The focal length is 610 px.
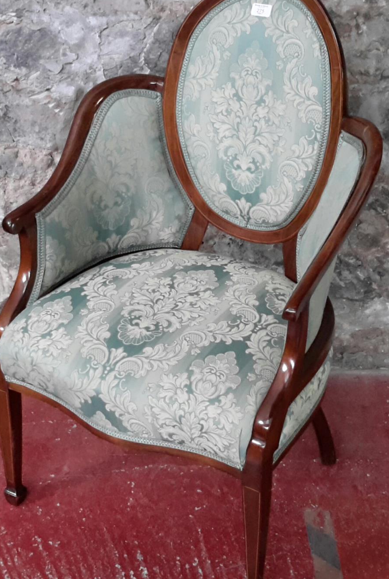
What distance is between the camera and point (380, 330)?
5.92 feet

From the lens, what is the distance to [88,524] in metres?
1.41

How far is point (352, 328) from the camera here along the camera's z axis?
1.81 m

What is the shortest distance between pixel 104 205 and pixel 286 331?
21.7 inches

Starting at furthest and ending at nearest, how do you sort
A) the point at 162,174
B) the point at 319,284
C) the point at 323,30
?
1. the point at 162,174
2. the point at 323,30
3. the point at 319,284

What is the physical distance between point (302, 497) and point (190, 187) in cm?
78

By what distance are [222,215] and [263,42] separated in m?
0.39

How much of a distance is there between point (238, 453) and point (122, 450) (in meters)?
0.66

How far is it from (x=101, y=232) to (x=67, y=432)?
1.97 feet

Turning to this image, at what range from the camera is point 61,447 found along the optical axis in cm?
163

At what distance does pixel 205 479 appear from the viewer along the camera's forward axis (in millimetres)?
1521

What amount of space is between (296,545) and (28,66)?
51.3 inches

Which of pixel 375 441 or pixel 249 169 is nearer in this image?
pixel 249 169

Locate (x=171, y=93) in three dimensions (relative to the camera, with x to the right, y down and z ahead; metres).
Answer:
(-0.05, -0.45, 1.40)

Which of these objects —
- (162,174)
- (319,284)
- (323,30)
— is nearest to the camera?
(319,284)

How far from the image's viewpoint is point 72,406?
1192 mm

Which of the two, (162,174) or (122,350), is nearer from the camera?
(122,350)

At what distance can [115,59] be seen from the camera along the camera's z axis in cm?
152

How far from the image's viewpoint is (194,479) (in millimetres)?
1523

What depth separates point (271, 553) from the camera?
1.34 m

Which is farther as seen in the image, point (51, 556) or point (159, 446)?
point (51, 556)

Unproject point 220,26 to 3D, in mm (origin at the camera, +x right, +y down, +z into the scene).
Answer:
(56, -567, 1317)

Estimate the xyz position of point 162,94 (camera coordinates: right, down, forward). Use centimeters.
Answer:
(-8, -45, 143)
